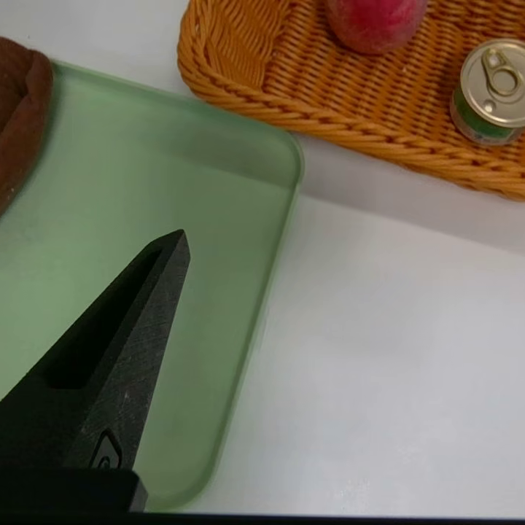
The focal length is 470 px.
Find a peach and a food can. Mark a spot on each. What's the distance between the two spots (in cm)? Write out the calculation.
Peach: pixel (372, 24), depth ~ 30.9 cm
Food can: pixel (502, 95), depth ~ 32.2 cm
Gap in the image plane ~ 9.9 cm
Depth gap = 32.2 - 30.9 = 1.3 cm
Distance = sqrt(gap in the image plane**2 + depth gap**2) = sqrt(9.9**2 + 1.3**2) = 10.0 cm
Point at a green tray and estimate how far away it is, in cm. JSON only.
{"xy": [159, 165], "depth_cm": 33.8}
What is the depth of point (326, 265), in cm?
33.8
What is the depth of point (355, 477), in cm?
31.1
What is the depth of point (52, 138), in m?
0.334
